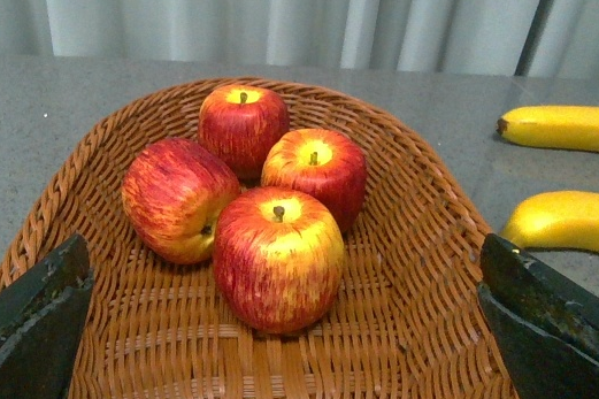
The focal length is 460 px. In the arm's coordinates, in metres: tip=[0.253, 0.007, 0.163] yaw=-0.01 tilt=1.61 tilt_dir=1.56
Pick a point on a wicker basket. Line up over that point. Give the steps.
Wicker basket: at (156, 358)
Going straight down, the gripper lands: below the image
Error right in the image ≈ -0.044 m
Error up in the image ≈ 0.079 m
Image right, in the arm's axes = (cos(yaw), sin(yaw)) = (cos(-0.01), sin(-0.01)) = (1.000, -0.010)
Image up, in the arm's axes = (-sin(yaw), cos(yaw)) = (0.010, 1.000)
Move = error right × image right + error up × image up = -0.044 × (1.000, -0.010) + 0.079 × (0.010, 1.000) = (-0.043, 0.079) m
Goal = tip + move = (0.253, 0.007) + (-0.043, 0.079) = (0.210, 0.086) m
Distance to move = √((-0.043)² + 0.079²) = 0.090 m
Lined up before moving (within 0.02 m)? 0.090 ≥ 0.02, so no
